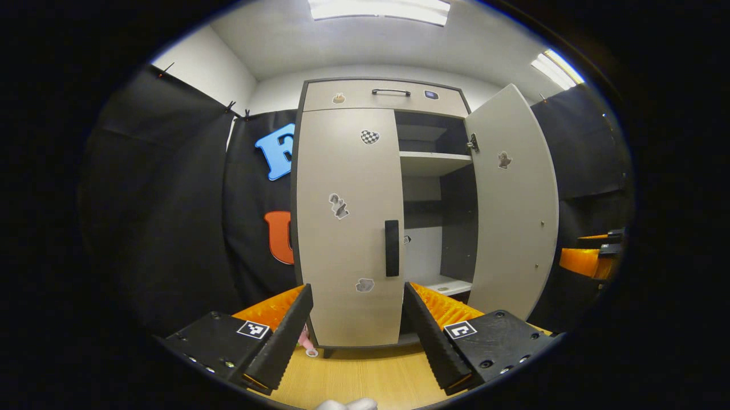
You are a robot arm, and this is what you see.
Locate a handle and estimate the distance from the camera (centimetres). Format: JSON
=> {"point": [392, 247], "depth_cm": 39.2}
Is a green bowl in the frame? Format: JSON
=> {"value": false}
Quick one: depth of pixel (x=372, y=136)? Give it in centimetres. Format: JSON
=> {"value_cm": 41.4}
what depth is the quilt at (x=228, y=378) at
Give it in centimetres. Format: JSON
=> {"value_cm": null}
